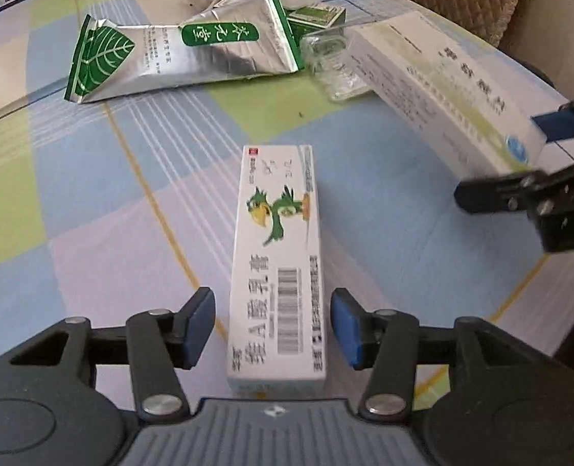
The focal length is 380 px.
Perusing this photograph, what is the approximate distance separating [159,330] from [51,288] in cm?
12.9

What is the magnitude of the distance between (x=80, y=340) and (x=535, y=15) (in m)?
0.946

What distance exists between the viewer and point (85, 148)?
0.240 metres

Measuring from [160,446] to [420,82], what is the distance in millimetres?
188

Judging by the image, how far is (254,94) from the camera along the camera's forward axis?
0.900 ft

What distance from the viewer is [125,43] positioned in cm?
25.1

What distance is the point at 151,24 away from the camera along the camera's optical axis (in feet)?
1.128

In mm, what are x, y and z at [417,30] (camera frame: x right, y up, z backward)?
(79, 118, -193)

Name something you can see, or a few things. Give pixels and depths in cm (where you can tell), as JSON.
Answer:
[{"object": "clear plastic container", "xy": [333, 63]}, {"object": "green parrot", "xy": [275, 217], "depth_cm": 17.5}]

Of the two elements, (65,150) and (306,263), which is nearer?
(306,263)

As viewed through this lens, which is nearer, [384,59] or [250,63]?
[384,59]

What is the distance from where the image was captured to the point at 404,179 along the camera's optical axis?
23.0 cm

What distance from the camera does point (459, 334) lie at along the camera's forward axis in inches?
3.34

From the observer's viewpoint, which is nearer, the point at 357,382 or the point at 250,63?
the point at 357,382

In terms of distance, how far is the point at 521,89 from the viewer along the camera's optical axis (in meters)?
0.302

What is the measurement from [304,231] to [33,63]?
1.158ft

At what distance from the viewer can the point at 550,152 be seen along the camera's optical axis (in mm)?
252

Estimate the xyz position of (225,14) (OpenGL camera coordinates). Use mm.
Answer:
(-49, 174, -266)
